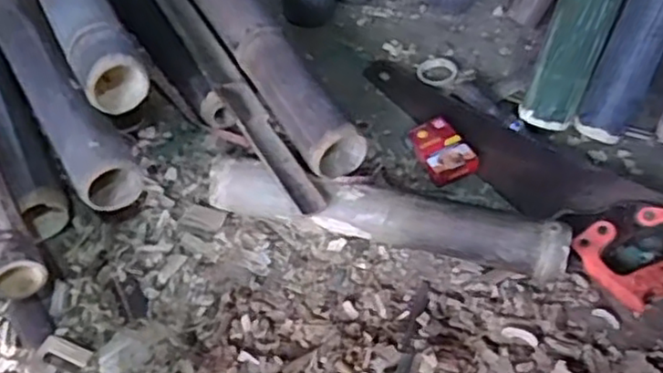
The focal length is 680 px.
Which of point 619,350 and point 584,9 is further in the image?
point 584,9

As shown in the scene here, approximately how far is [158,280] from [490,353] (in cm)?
36.7

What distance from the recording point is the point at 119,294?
2.429ft

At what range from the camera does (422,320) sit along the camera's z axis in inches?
27.54

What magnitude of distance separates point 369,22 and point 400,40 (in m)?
0.072

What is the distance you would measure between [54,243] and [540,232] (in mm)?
542

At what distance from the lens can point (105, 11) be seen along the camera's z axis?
822mm

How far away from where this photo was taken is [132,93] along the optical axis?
0.781 meters

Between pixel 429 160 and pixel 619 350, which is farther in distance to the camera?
pixel 429 160

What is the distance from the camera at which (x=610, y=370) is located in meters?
0.656

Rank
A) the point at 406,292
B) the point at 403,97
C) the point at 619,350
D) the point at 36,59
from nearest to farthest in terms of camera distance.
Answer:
the point at 619,350, the point at 406,292, the point at 36,59, the point at 403,97

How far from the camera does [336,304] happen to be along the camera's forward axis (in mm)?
739

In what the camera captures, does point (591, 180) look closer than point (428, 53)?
Yes

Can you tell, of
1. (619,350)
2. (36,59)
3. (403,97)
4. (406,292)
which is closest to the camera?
(619,350)

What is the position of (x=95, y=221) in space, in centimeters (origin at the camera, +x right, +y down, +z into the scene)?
(-28.1, 4.2, 81.9)

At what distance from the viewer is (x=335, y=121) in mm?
749

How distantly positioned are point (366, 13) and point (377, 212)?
44.6 cm

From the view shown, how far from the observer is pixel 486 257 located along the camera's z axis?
720mm

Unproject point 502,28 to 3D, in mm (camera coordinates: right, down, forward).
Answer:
(254, -234, 1016)

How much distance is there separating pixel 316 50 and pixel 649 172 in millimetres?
498

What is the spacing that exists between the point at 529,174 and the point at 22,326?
586 mm

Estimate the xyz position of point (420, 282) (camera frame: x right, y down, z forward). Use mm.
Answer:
(100, 107, 752)

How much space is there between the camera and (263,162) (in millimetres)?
777
